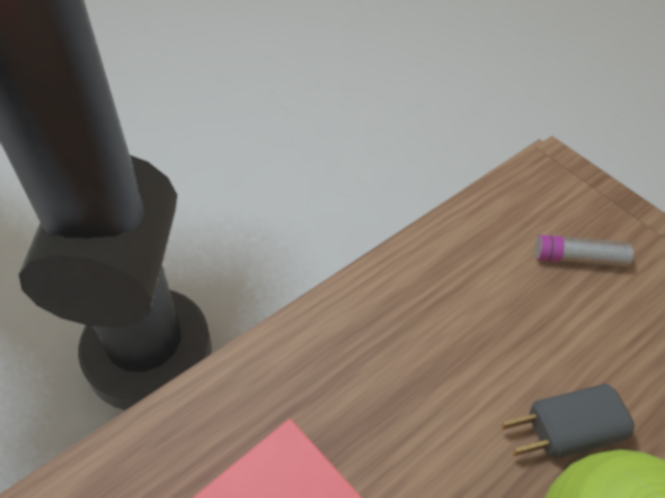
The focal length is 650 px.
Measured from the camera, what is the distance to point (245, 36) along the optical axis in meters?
1.003

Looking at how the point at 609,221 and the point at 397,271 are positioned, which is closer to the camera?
the point at 397,271

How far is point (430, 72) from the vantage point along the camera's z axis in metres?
0.965

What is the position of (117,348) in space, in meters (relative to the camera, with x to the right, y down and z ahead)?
(-0.191, 0.088, 0.578)

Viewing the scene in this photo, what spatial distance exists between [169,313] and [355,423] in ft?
1.074

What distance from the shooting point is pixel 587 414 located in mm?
293

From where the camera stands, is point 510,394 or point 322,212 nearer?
point 510,394

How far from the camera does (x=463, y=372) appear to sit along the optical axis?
0.322 meters

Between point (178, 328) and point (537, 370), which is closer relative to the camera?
point (537, 370)

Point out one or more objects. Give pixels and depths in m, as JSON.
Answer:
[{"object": "battery", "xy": [583, 251], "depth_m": 0.356}, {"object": "plug", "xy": [577, 421], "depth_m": 0.291}]

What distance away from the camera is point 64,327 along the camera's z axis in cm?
68.1

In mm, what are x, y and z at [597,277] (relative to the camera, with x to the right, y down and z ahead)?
(147, 16, 361)

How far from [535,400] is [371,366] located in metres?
0.079

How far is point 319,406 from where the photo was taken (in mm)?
309

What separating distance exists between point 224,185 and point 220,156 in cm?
5.2

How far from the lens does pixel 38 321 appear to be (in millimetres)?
684

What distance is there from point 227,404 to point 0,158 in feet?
2.186

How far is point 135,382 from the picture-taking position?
0.608 m
